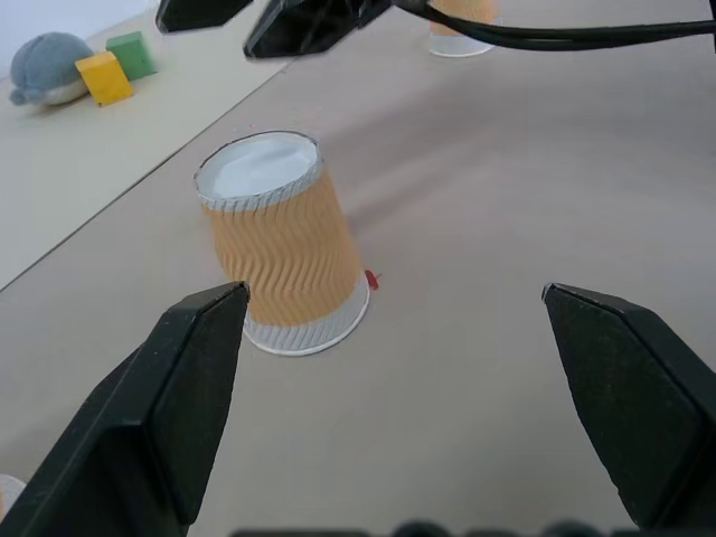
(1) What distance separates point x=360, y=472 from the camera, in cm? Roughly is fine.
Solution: 17 centimetres
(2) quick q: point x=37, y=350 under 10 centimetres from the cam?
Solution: No
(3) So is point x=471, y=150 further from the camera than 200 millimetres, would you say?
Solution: Yes
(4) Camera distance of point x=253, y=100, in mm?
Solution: 422 millimetres
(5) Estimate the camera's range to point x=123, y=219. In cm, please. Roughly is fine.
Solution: 31 centimetres
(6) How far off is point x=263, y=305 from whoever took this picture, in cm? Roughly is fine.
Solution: 19 centimetres
